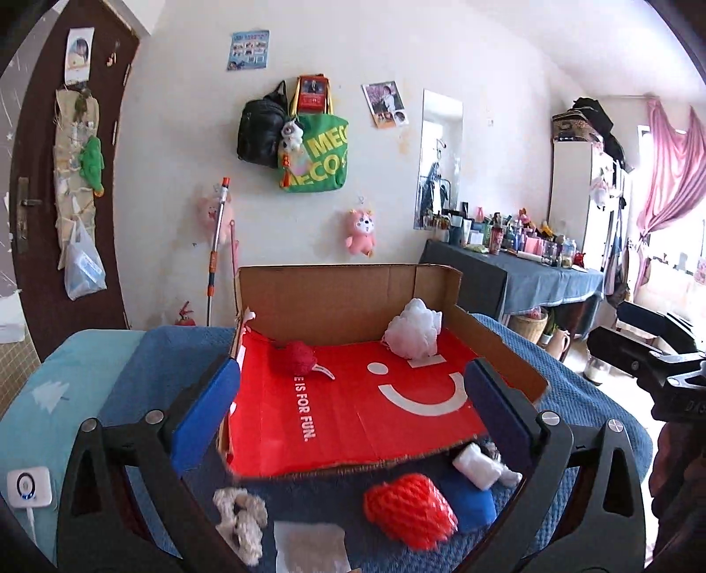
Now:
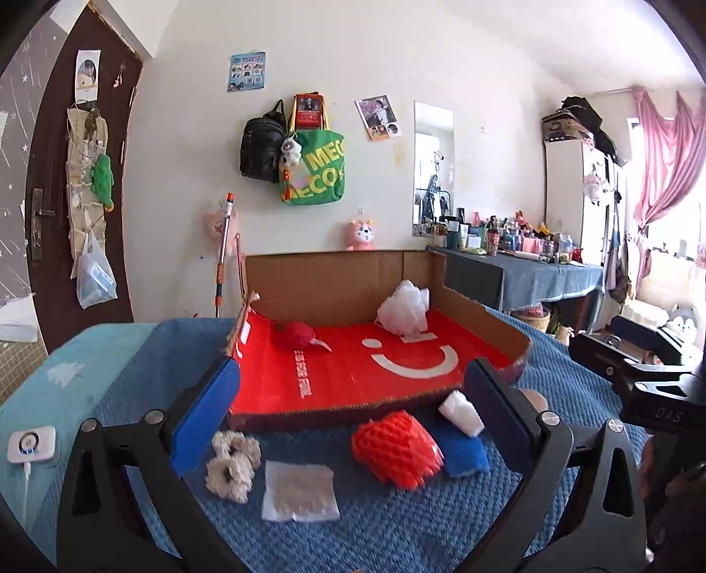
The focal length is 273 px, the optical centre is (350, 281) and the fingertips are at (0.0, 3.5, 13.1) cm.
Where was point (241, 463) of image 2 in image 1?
[249, 530]
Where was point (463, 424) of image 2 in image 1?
[477, 478]
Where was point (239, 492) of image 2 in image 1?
[250, 559]
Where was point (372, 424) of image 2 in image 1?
[385, 488]
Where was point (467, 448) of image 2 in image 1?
[477, 502]
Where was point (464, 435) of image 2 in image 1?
[476, 488]
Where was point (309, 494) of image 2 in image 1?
[321, 556]
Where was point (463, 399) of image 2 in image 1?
[478, 451]
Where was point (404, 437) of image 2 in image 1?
[421, 506]
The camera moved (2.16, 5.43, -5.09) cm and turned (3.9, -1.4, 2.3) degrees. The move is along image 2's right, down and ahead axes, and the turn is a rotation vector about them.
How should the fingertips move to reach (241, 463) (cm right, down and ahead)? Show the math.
Same point in image 1: (249, 530)
Lens distortion: too large to triangulate
Estimated depth ≈ 17.2 cm
Right of the camera ≈ -8.9 cm
Down from the camera ≈ 14.8 cm
Offset = (right, down, depth) − fingertips = (-8.9, 14.8, 17.2) − (0.0, 3.5, 13.1) = (-8.9, 11.3, 4.1) cm
Between the fingers? no
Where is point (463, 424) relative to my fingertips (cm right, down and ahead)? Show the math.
Same point in image 1: (477, 478)
Lens distortion: too large to triangulate
Estimated depth ≈ 22.1 cm
Right of the camera ≈ 11.0 cm
Down from the camera ≈ 13.8 cm
Offset = (right, down, depth) − fingertips = (11.0, 13.8, 22.1) − (0.0, 3.5, 13.1) = (11.0, 10.3, 9.0) cm
Between the fingers? no
